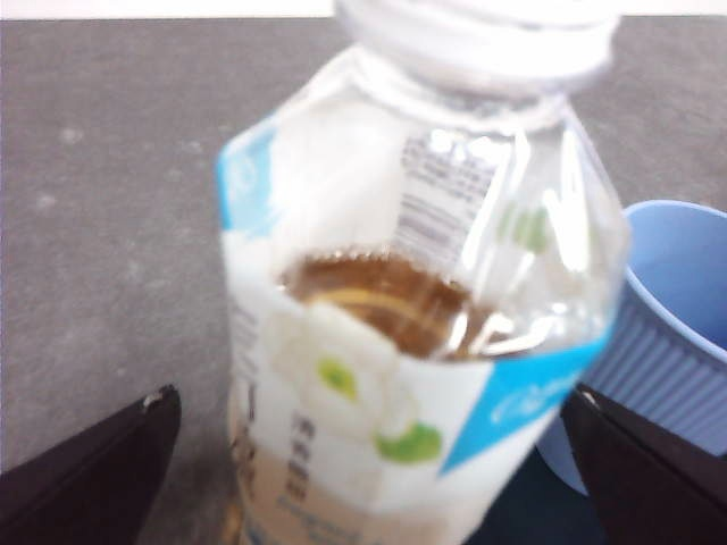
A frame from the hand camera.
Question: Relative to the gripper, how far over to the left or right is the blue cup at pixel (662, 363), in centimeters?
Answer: right: 8.7 cm

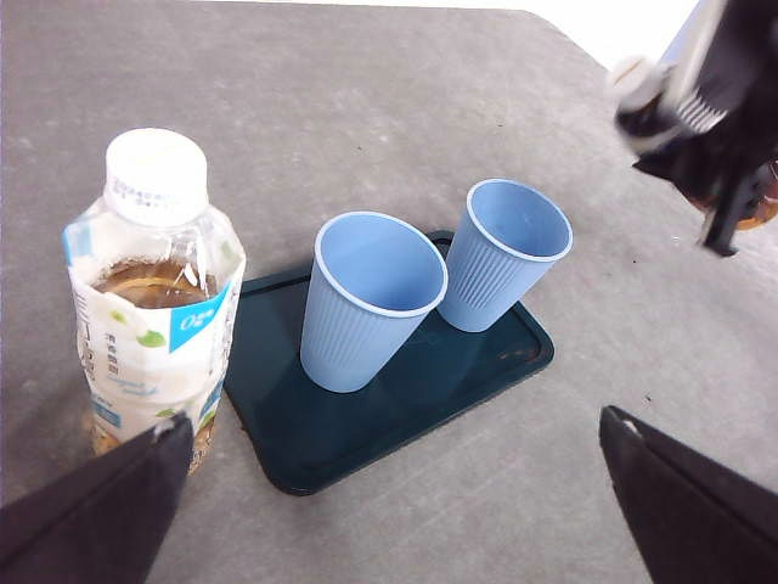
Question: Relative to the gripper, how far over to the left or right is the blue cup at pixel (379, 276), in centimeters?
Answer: left: 1.4 cm

